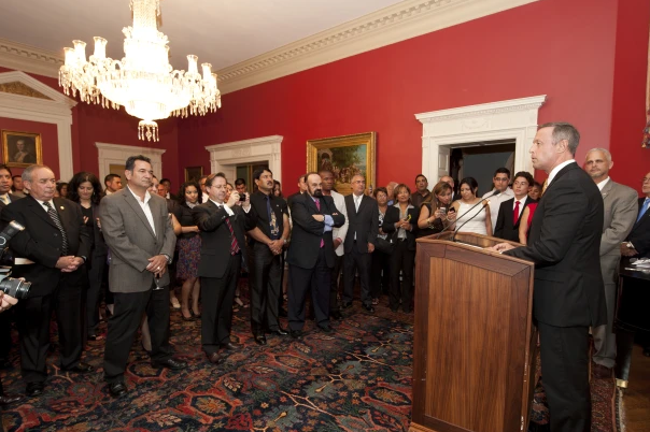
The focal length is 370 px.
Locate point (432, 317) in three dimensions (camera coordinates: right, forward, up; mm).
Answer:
(639, 2143, -606)

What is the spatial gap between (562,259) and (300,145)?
6325 millimetres

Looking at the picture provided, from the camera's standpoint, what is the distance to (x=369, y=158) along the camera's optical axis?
21.3ft

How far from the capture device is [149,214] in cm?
300

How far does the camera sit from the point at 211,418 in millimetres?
2493

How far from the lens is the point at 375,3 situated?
5.94m

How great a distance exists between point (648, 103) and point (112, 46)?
29.7ft

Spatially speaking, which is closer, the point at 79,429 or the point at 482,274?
the point at 482,274

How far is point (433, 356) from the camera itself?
2148 mm

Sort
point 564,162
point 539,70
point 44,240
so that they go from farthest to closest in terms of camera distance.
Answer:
point 539,70 → point 44,240 → point 564,162

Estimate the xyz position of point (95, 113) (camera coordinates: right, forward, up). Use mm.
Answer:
(-5684, 9371, 2534)

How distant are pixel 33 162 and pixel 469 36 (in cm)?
877

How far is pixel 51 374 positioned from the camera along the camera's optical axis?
3152 millimetres

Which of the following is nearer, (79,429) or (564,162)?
(564,162)

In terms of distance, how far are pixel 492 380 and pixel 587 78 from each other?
4.26 m

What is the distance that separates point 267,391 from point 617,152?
4591mm

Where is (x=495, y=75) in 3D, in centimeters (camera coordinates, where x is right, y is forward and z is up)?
(241, 516, 197)

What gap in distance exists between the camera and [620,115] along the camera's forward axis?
414cm

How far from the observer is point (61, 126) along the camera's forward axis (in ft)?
27.8

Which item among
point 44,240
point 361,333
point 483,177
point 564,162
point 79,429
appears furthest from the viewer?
point 483,177

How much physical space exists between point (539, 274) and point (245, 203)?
2.69 metres

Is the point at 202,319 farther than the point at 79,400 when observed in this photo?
Yes

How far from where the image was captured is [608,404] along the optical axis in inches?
104
